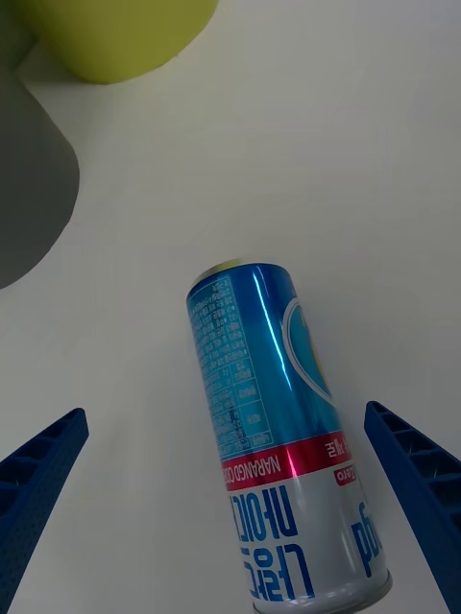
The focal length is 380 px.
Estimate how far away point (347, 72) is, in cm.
24.5
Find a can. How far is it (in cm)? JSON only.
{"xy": [300, 510], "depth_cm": 12.9}
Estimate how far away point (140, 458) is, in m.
0.20
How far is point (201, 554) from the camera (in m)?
0.18
